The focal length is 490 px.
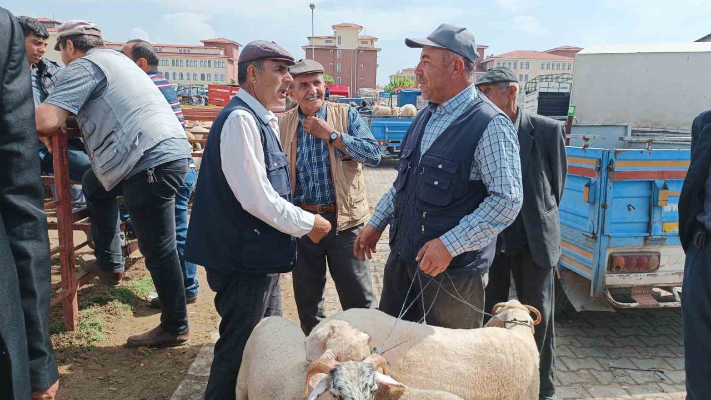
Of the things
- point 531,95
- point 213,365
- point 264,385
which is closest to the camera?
point 264,385

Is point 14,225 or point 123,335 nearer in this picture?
point 14,225

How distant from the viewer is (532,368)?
2.59m

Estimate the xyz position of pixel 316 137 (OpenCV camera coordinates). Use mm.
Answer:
(-294, -476, 3740)

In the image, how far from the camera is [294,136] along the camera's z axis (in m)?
3.85

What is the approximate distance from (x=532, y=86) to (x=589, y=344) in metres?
26.6

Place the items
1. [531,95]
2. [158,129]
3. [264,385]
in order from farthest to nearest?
1. [531,95]
2. [158,129]
3. [264,385]

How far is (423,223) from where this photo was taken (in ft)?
8.93

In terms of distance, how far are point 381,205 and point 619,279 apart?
2497mm

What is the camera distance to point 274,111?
9219mm

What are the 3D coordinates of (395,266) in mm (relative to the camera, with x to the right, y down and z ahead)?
(248, 412, 3020)

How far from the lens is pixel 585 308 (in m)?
4.63

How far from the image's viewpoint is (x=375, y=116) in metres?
17.2

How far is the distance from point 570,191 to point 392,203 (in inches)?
91.5

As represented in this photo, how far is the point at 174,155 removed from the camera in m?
3.60

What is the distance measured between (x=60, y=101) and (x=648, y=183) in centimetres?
463

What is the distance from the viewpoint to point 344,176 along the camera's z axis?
3770mm

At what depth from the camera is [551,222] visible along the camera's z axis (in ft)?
11.3

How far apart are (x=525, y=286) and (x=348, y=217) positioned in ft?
4.51

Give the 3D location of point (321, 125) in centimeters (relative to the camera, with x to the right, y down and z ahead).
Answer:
(-25, -55, 364)

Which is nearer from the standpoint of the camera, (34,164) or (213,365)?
(34,164)

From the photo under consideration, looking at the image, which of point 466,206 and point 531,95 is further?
point 531,95

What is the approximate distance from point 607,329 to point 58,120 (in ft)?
17.0
